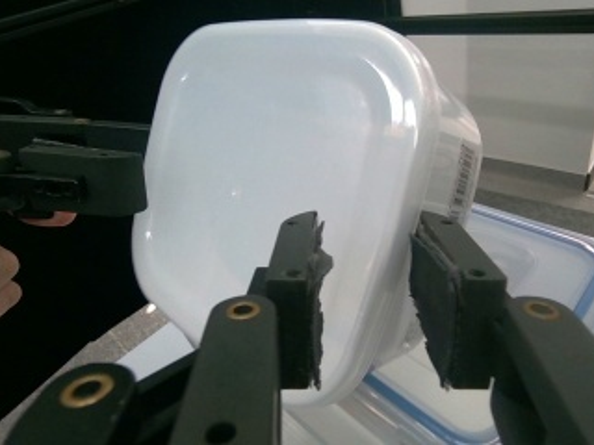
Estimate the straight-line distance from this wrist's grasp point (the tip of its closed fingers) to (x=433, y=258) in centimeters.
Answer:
3.2

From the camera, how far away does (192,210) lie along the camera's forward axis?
0.181 m

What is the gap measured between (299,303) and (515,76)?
64.67 inches

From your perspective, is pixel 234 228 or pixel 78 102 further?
pixel 78 102

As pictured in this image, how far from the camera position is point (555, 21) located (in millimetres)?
800

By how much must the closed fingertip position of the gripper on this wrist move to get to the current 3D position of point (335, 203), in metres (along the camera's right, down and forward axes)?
(-0.007, -0.012, 0.006)

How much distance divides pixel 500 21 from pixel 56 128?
0.993 meters

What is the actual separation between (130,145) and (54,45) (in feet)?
3.206

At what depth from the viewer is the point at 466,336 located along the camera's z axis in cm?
7.0

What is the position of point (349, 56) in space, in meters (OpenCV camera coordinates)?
(0.015, -0.047, 0.112)

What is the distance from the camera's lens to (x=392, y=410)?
0.146m

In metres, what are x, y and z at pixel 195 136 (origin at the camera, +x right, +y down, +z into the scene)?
(-0.043, -0.037, 0.179)

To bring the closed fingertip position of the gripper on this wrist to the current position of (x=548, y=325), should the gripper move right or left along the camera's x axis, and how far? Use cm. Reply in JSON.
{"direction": "right", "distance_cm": 2.0}

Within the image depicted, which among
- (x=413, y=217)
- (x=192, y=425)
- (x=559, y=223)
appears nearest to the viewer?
(x=192, y=425)

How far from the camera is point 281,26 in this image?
0.453 feet

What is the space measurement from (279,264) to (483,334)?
0.129 feet

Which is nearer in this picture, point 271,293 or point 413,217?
point 271,293

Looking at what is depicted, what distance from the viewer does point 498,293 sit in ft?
0.223

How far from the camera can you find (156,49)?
3.634 ft

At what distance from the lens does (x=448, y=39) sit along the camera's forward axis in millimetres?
1481

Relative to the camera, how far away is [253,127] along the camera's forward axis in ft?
0.517

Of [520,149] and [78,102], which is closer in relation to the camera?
[78,102]

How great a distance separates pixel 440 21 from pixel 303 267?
3.655ft

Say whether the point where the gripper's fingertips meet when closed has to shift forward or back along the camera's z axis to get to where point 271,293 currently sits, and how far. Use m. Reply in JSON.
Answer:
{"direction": "back", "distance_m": 0.039}

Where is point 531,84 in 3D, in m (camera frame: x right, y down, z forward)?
(0.846, -0.499, 1.378)

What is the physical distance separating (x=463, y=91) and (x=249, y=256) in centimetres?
165.9

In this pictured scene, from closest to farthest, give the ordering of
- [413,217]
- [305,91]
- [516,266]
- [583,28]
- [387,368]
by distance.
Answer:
[413,217] < [305,91] < [387,368] < [516,266] < [583,28]
